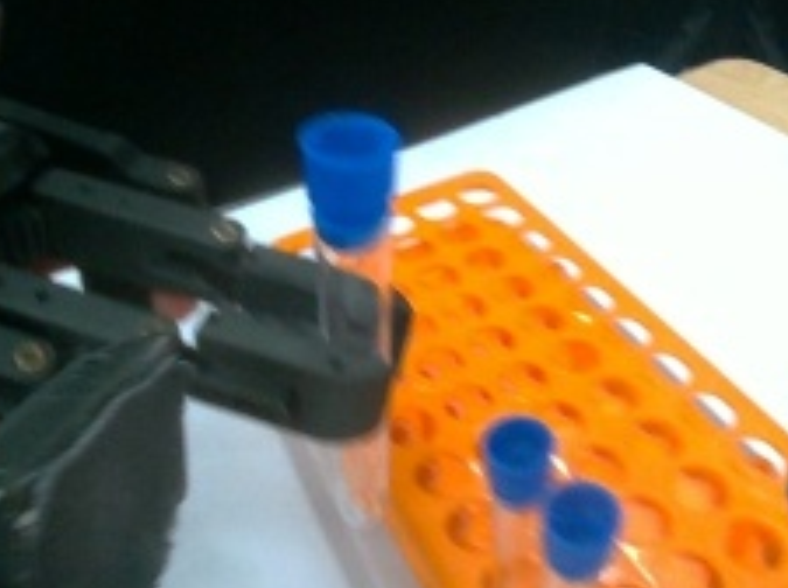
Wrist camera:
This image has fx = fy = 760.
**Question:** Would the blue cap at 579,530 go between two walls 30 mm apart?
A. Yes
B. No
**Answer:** A.

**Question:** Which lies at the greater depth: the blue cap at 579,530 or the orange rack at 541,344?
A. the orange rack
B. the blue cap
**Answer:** A.

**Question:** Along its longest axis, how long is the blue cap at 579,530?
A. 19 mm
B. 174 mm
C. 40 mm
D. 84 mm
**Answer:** A.

